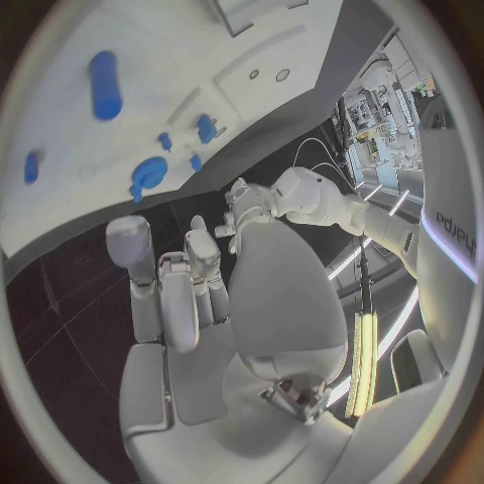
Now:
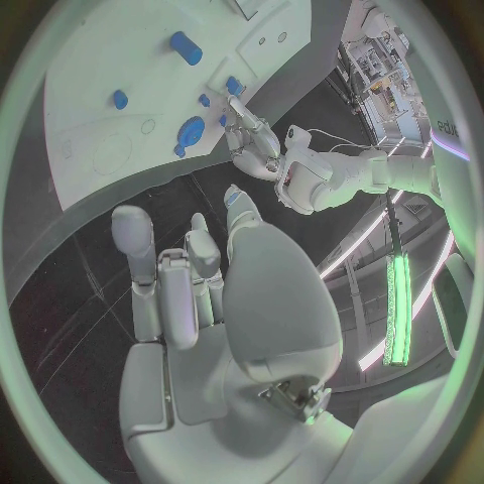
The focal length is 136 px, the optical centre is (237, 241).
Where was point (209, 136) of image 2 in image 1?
[175, 175]
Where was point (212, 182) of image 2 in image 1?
[183, 207]
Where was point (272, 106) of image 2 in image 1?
[255, 148]
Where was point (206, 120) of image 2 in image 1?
[169, 161]
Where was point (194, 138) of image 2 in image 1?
[153, 181]
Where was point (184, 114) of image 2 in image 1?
[137, 156]
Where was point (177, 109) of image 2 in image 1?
[127, 151]
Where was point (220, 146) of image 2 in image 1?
[190, 183]
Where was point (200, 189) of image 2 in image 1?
[170, 212]
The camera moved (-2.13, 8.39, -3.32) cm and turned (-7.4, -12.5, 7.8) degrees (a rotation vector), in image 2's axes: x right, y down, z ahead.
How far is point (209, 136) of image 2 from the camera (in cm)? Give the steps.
In image 1: (175, 175)
Lens distortion: too large to triangulate
Depth by eye ≈ 31.3 cm
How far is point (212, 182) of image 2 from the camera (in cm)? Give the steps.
In image 1: (183, 207)
Lens distortion: too large to triangulate
Depth by eye ≈ 98.3 cm
